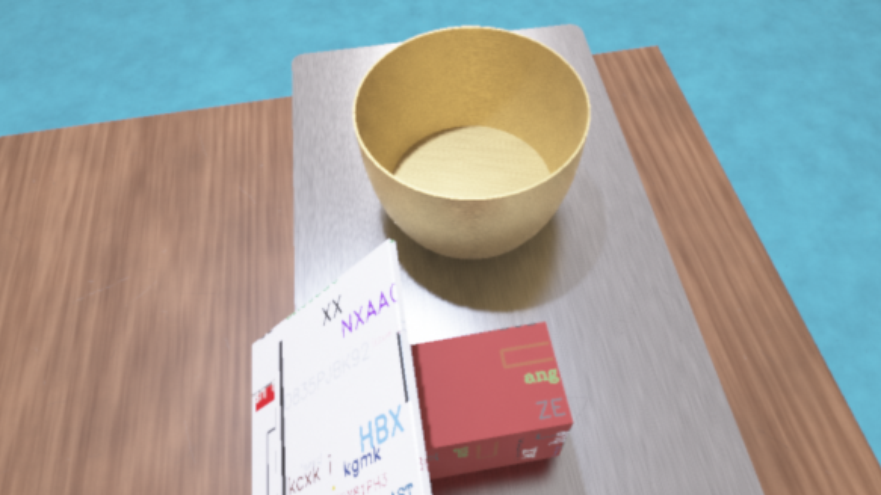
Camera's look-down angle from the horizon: 58 deg
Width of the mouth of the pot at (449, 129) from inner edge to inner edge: 12.5 cm
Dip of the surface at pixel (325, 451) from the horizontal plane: 45 deg
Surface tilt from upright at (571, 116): 4 deg
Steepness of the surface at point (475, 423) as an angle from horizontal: 0 deg
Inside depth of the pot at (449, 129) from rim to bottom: 7.3 cm
